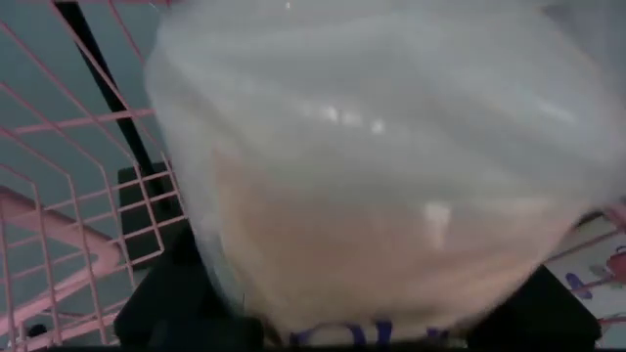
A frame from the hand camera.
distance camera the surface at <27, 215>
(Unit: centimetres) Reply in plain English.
The surface at <27, 215> has a depth from the camera of 31.0 centimetres.
